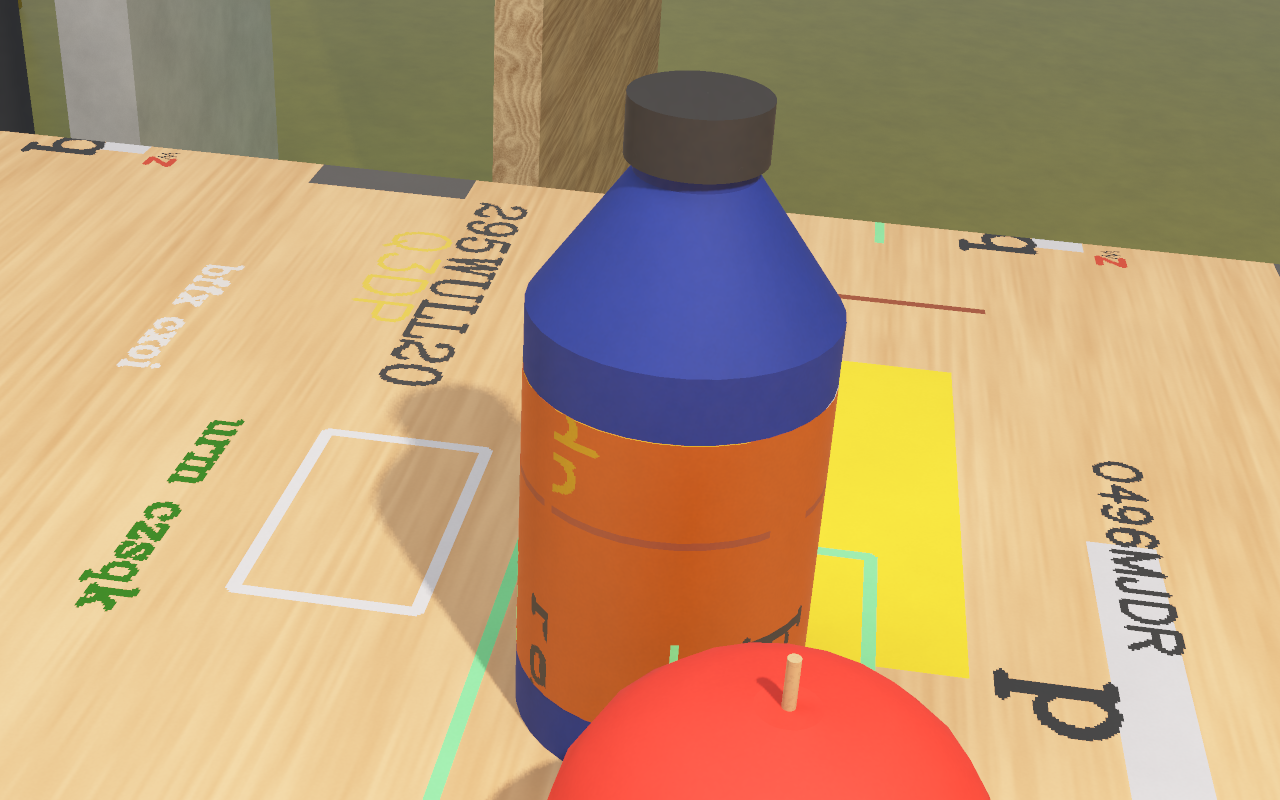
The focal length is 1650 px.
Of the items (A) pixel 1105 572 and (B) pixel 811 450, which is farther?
(A) pixel 1105 572

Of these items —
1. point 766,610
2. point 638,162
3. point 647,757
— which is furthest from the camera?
point 766,610

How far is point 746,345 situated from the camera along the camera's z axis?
0.32 m

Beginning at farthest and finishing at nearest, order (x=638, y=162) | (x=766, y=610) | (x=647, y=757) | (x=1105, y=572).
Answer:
(x=1105, y=572) > (x=766, y=610) > (x=638, y=162) > (x=647, y=757)

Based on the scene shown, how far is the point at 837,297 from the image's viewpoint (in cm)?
34.8

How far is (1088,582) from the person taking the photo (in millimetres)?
450

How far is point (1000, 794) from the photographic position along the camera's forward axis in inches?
14.74

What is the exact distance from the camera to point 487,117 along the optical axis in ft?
8.29

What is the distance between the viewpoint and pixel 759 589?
35.0 centimetres

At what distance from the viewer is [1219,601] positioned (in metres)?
0.45

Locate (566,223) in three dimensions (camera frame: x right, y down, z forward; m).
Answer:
(-0.029, -0.069, 0.646)

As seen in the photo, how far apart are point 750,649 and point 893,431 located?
230 millimetres

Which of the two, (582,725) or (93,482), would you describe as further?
(93,482)

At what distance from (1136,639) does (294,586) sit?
0.720 feet

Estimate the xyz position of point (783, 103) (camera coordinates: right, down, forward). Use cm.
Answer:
(23.2, -47.9, 266.0)

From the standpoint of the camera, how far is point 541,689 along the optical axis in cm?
37.3

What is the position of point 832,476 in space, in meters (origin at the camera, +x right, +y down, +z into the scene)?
(0.057, 0.023, 0.491)

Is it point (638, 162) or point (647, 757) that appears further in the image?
point (638, 162)

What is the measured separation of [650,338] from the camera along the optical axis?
1.051 feet

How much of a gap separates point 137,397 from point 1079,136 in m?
2.29

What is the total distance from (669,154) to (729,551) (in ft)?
0.27

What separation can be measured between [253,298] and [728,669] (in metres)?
0.33
